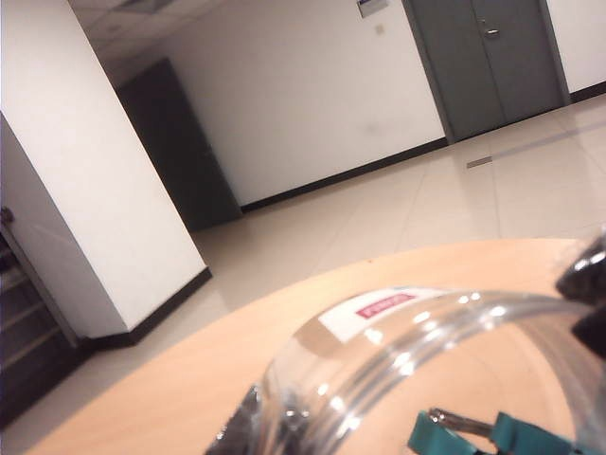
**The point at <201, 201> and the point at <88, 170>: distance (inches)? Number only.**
83.2

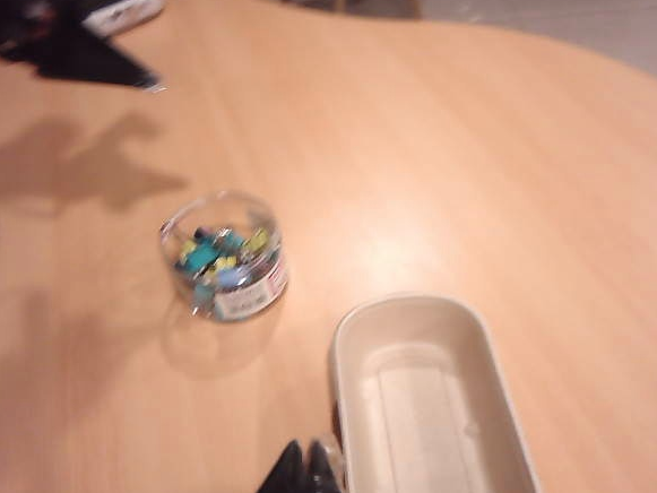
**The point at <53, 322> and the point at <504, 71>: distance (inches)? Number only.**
23.6

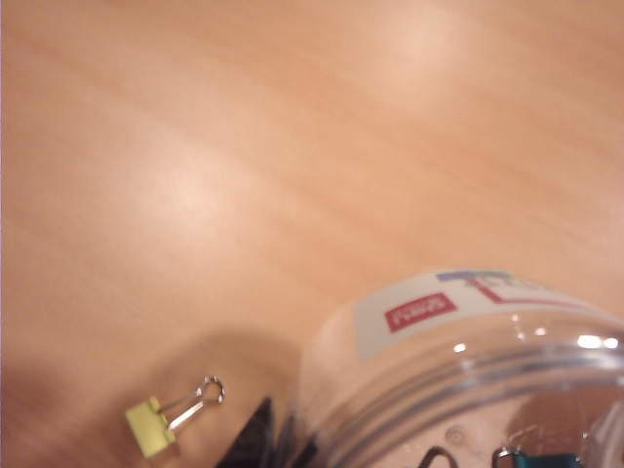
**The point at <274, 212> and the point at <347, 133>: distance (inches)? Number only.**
3.4

